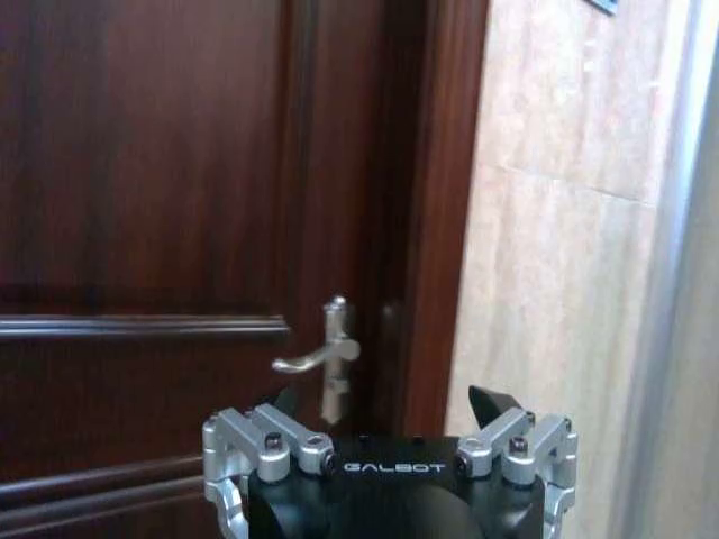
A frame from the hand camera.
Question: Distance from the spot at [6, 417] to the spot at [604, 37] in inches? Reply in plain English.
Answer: Around 38.5 inches, point to point.

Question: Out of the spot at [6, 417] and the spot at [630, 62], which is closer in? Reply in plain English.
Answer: The spot at [6, 417] is the nearer one.

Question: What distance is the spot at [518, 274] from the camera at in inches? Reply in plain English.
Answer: The spot at [518, 274] sits about 27.1 inches away.

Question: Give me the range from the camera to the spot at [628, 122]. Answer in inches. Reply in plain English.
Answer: Roughly 29.3 inches from the viewpoint.

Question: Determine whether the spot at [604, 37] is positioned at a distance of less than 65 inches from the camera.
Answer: Yes.

